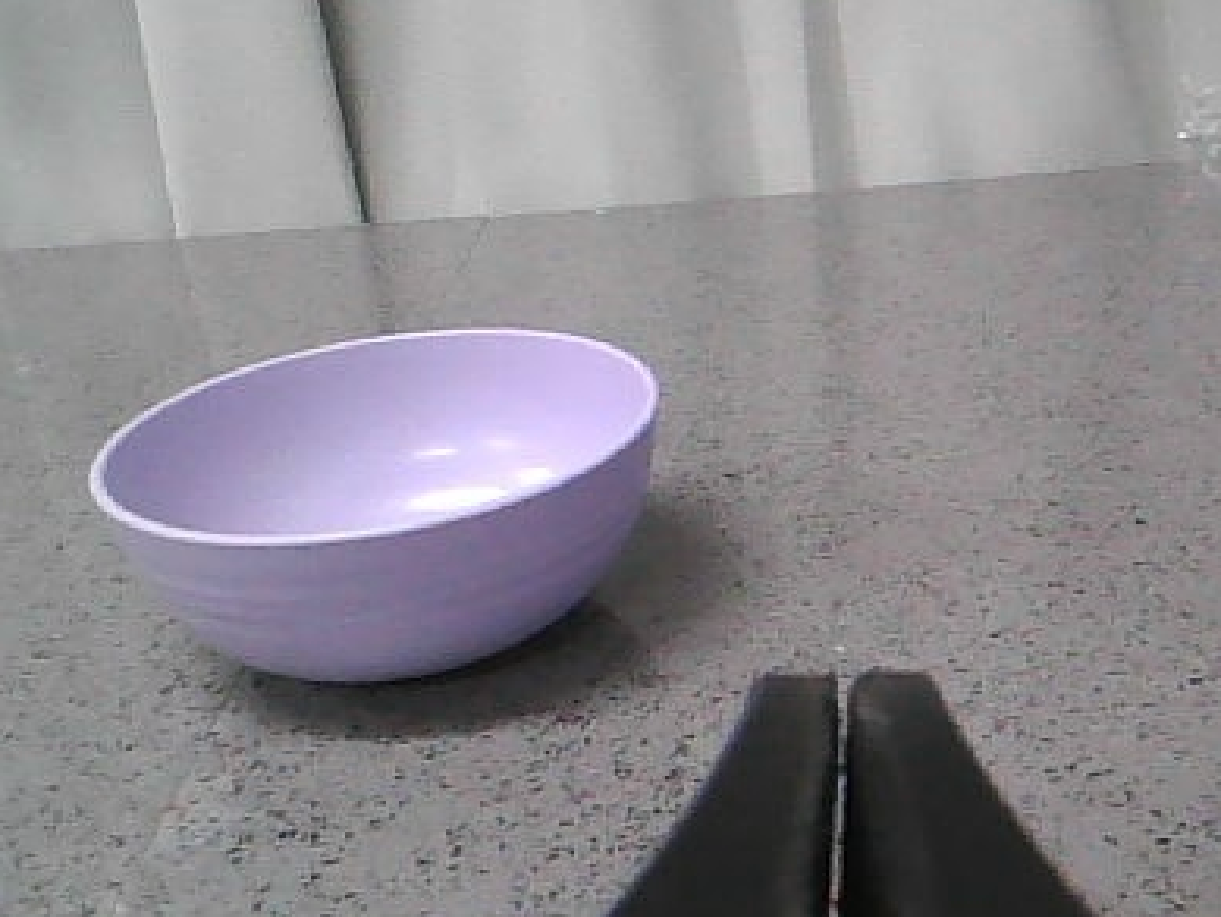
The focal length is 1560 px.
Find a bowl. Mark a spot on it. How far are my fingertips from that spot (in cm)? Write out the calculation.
Where the fingertips would meet: pixel (845, 791), depth ≈ 12.0 cm
Bowl: pixel (340, 560), depth ≈ 32.6 cm
Forward = object depth - fingertip depth = 32.6 - 12.0 = 20.6 cm
Right of the fingertips ≈ -10.5 cm
Down from the fingertips ≈ 0.3 cm
Total distance = sqrt(forward^2 + right^2 + down^2) = sqrt(20.6^2 + (-10.5)^2 + 0.3^2) = 23.1 cm
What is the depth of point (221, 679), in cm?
38.6
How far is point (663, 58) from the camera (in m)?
0.806
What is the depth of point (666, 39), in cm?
80.3
